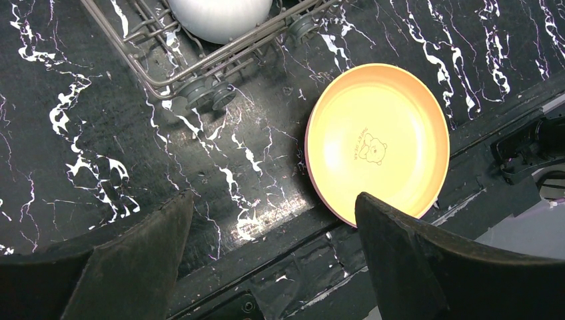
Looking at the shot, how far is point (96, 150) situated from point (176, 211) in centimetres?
22.6

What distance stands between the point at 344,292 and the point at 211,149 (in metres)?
0.237

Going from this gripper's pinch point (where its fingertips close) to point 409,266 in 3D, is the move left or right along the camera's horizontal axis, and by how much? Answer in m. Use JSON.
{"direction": "right", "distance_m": 0.043}

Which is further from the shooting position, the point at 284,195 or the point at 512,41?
the point at 512,41

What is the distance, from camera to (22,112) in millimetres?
283

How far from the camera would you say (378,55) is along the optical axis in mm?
395

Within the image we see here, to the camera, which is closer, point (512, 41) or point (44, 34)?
point (44, 34)

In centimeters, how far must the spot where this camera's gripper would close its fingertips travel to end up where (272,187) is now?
19.3

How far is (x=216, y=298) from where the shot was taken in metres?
0.320

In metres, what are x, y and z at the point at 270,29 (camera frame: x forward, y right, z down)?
(0.264, -0.006, -0.122)

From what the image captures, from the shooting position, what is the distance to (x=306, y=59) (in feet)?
1.201

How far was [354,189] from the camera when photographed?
0.355 meters

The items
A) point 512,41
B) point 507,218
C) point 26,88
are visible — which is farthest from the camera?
point 512,41

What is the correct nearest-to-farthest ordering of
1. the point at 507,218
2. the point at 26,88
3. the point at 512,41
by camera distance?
the point at 26,88 < the point at 507,218 < the point at 512,41

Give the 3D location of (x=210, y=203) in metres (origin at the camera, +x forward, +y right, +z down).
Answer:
(0.323, -0.074, 0.045)

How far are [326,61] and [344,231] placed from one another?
21.9 centimetres

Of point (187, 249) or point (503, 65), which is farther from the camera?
point (503, 65)

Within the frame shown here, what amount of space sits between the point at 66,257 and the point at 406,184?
0.377 metres

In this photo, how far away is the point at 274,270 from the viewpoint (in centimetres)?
33.9

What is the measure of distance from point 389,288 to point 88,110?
323 mm

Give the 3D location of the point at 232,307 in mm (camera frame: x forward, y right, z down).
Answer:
(319, -50, 161)

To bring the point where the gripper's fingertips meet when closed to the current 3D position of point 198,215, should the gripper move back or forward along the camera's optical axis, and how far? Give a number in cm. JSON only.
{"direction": "forward", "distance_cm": 16.9}

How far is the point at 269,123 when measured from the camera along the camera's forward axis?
1.139 feet

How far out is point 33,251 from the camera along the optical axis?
0.907ft

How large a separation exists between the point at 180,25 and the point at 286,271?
12.12 inches

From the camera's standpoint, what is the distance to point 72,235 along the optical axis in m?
0.286

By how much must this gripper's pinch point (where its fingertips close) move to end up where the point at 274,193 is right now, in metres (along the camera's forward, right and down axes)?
(0.193, -0.001, 0.018)
